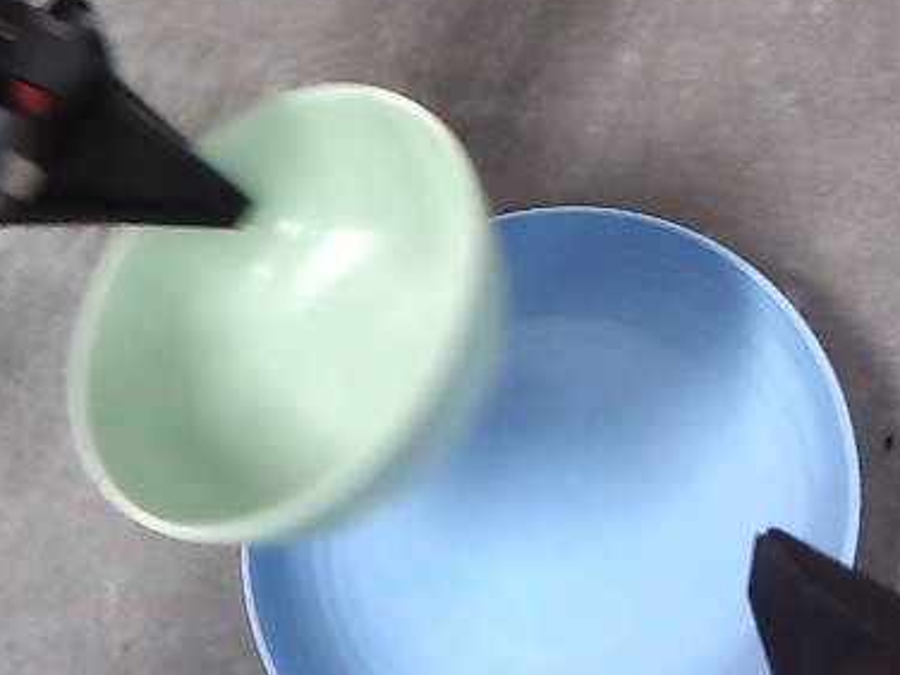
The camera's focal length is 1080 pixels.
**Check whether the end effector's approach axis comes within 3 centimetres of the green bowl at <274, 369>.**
No.

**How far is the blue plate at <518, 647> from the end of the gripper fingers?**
23.1 centimetres.

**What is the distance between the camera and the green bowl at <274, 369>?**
35.8 centimetres.

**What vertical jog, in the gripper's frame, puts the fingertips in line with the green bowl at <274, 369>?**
Down by 7.7 centimetres.

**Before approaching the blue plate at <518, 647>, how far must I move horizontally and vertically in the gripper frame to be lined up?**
Right by 5.0 centimetres, then down by 14.8 centimetres.

